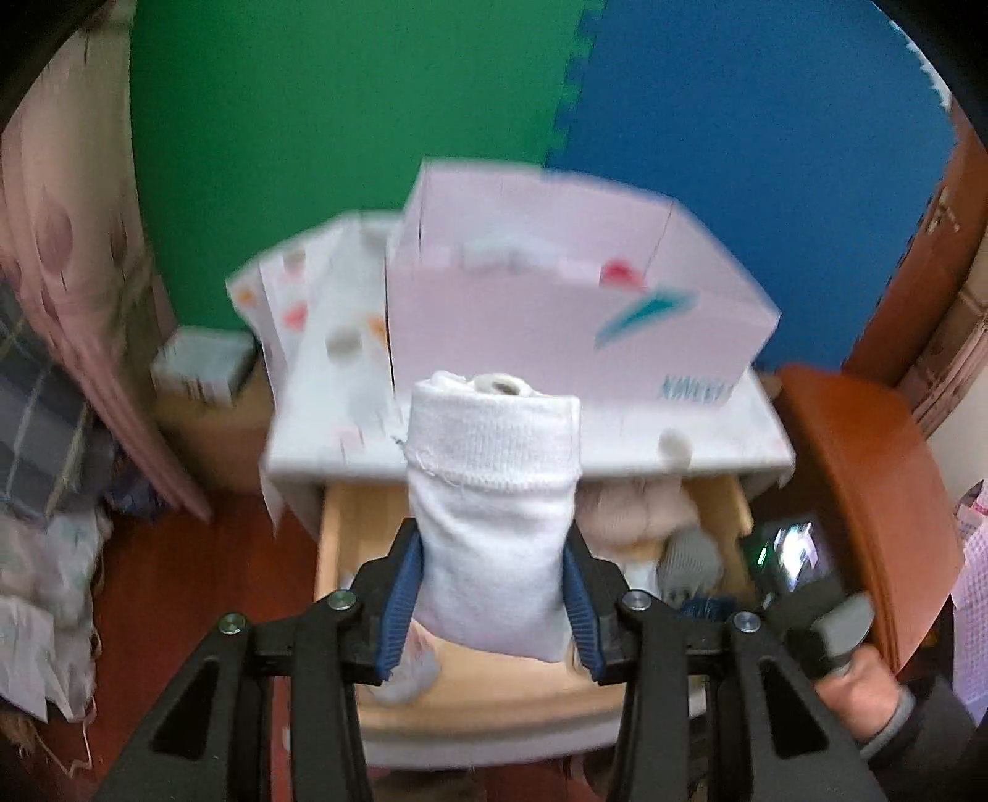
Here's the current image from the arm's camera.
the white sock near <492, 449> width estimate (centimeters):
5
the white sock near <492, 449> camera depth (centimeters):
10
